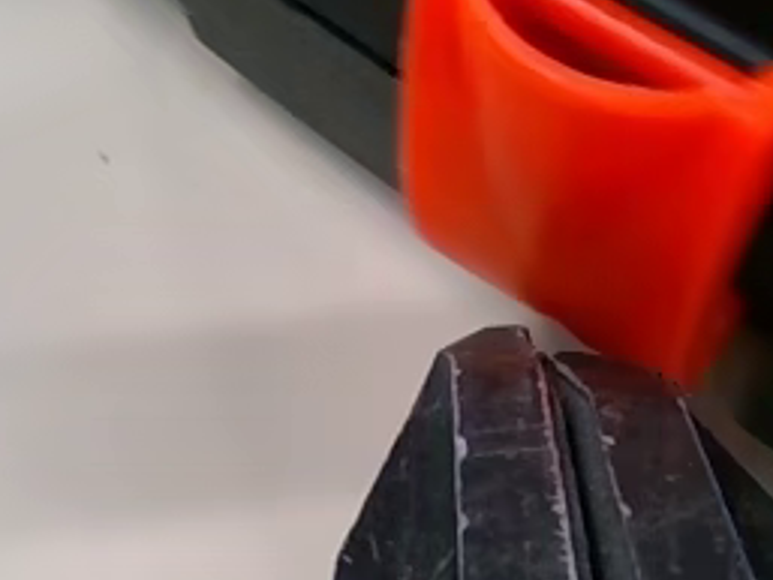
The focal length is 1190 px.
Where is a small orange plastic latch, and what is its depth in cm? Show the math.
Position in the image: (609, 142)
Edge pixels: (404, 30), (763, 215)
Apparent size = sqrt((763 - 404)^2 + (215 - 30)^2) = 404 px
Actual size: about 2.8 cm
Distance from the camera = focal length * actual size / apparent size = 1190 * 2.8 / 404 = 8.2 cm
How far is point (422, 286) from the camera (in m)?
0.132
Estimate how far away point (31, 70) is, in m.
0.147
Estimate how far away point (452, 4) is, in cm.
8.1
